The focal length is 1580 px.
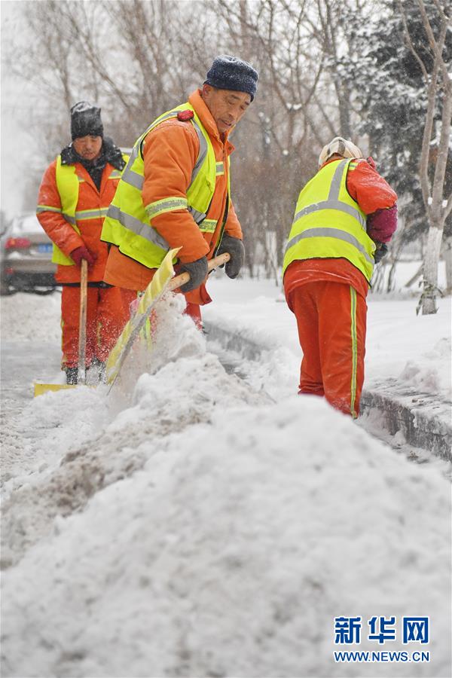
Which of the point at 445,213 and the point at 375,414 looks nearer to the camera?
the point at 375,414

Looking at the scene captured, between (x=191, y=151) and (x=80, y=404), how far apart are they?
270cm

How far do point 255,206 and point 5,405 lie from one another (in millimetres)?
22227

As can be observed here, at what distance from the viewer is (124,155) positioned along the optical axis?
12.0m

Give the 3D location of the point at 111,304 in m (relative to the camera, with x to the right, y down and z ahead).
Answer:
(-0.84, -0.25, 11.62)

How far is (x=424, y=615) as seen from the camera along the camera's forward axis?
3256 mm

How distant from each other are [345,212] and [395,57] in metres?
13.2

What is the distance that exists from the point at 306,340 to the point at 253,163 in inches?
937

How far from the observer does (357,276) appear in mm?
7785

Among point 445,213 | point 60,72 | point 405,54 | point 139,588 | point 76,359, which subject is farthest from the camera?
point 60,72

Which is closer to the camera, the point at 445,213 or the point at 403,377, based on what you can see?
the point at 403,377

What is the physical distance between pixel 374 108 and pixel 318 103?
1.96 metres

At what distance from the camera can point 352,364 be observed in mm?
7750

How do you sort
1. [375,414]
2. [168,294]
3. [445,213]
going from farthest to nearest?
[445,213], [375,414], [168,294]

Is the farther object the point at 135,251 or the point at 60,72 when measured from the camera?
the point at 60,72

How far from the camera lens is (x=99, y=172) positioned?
11.7 meters

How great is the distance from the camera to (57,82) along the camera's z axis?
46.1 meters

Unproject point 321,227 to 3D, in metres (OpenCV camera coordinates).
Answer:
(0.47, -0.55, 7.86)

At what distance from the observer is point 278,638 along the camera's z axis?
10.3 ft

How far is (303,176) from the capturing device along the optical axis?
952 inches

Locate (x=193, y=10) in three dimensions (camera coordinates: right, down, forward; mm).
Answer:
(-550, -5523, 26609)

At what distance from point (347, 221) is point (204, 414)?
3.30 metres

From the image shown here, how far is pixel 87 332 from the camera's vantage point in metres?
11.7
